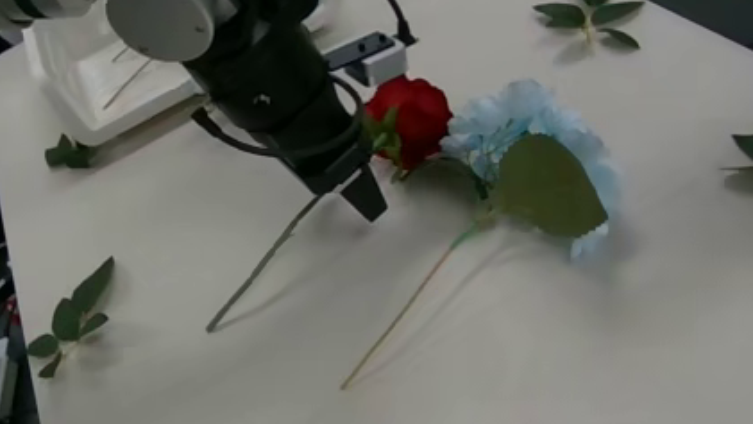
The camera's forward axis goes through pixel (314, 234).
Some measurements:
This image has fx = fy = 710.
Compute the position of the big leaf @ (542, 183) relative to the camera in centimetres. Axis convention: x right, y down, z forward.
17.2, -3.9, 53.0

